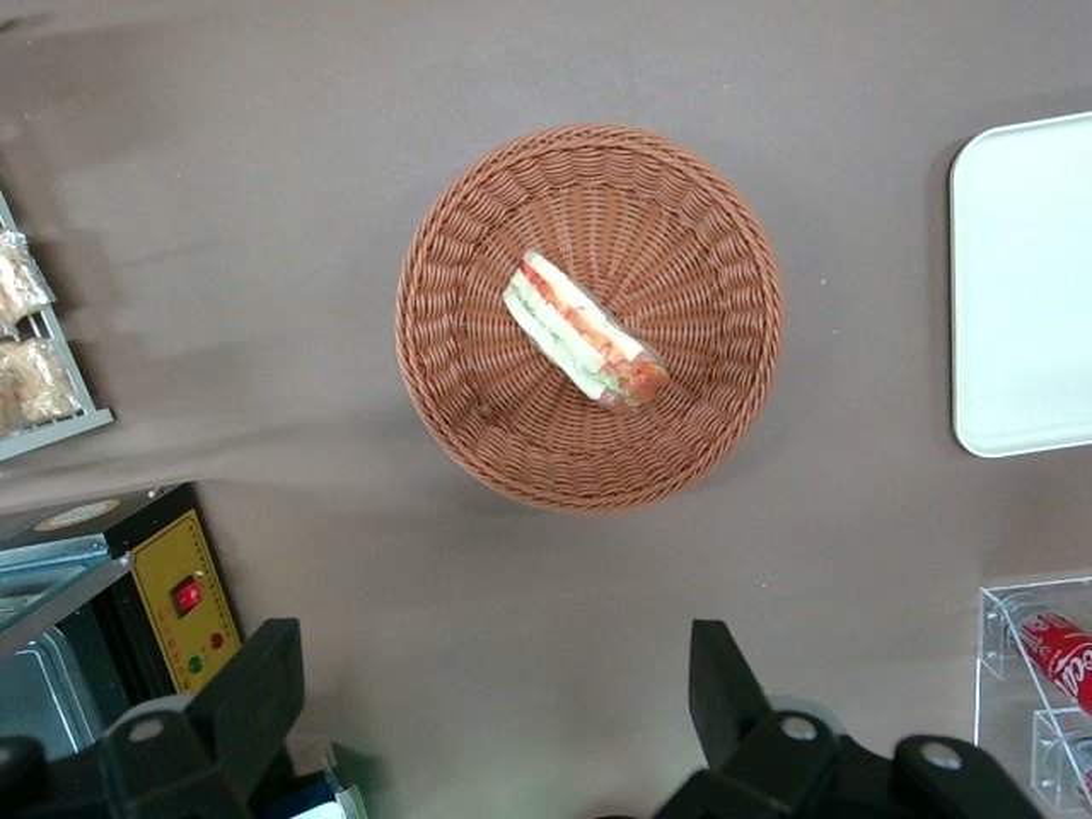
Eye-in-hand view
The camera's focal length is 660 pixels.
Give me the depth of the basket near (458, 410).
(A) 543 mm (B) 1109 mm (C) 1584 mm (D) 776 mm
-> A
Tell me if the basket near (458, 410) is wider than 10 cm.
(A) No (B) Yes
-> B
